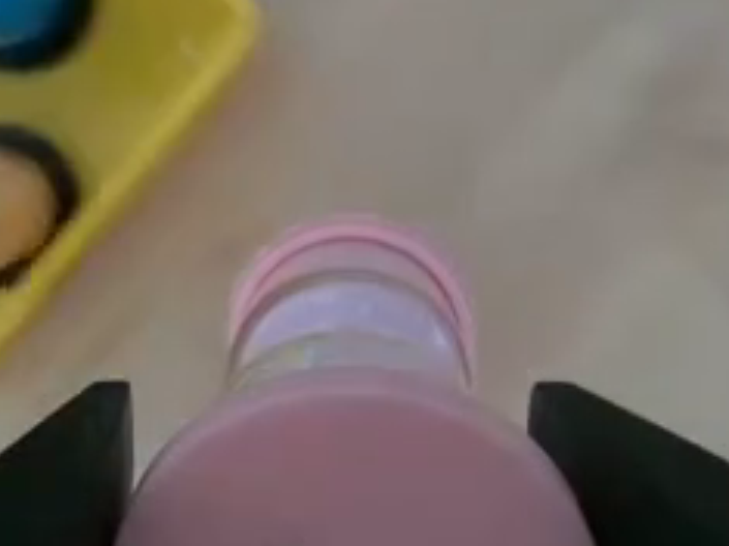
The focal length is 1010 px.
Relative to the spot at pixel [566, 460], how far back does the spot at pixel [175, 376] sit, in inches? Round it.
7 inches
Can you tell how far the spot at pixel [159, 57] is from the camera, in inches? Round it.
11 inches
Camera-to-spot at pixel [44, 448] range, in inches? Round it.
3 inches
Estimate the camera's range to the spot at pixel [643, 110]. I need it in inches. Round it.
10 inches
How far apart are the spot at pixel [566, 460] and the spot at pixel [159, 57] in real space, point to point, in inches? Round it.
8 inches
